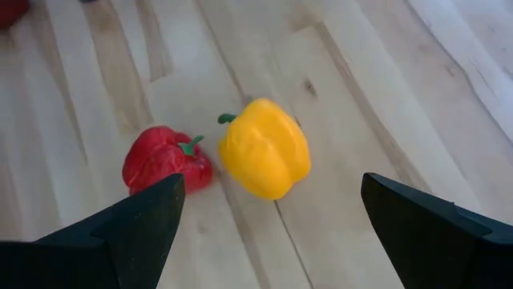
- To slide the red pepper seen at 163,160 horizontally in the image until it touches the yellow pepper seen at 264,148, which way does the red pepper seen at 163,160 move, right or left?
- Right.
- Suppose the yellow pepper seen at 264,148 leans over sideways onto the red pepper seen at 163,160. Which side of the yellow pepper seen at 264,148 should be propped, left or right, camera's view?
- Left.
